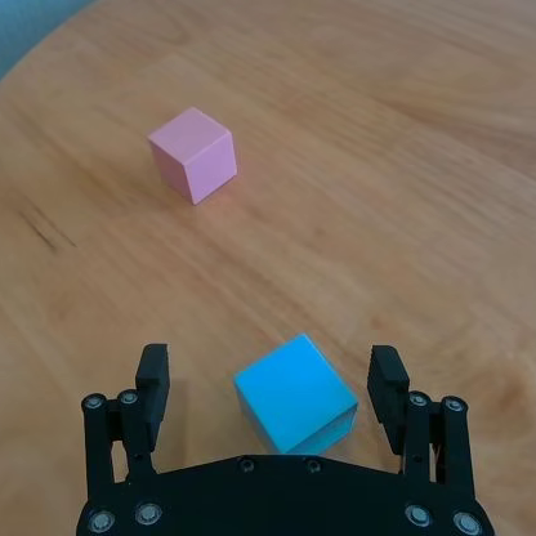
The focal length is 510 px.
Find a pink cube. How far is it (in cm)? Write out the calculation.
Pixel: (193, 155)
Edges: (173, 119), (218, 187)
Size in the image = √((218 - 173)² + (187 - 119)²) = 82 px
Real size ≈ 4.1 cm
Depth = focal length · real size / size in the image = 510 · 4.1 / 82 = 25.5 cm
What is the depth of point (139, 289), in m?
0.232
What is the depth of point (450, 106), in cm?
28.8
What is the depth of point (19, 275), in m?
0.243
